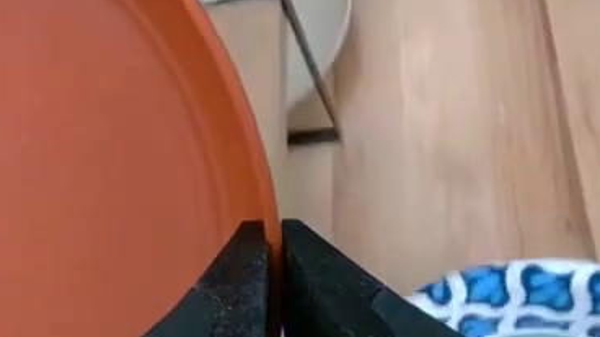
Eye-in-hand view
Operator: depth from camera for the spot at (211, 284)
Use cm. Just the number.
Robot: 7.5
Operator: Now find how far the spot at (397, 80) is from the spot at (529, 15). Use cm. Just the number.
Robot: 9.3
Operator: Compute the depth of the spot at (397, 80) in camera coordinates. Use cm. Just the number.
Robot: 36.7
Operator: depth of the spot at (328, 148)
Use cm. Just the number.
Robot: 36.1
